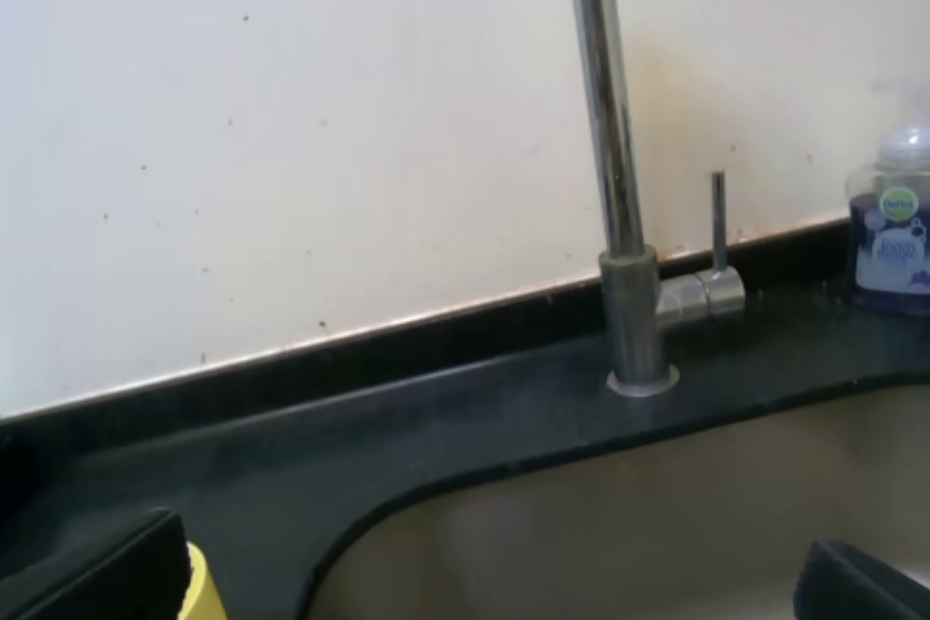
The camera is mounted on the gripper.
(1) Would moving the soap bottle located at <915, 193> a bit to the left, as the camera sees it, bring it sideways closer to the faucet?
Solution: Yes.
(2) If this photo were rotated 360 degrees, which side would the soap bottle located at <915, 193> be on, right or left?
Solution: Right.
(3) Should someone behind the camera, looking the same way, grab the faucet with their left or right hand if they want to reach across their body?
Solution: Left.
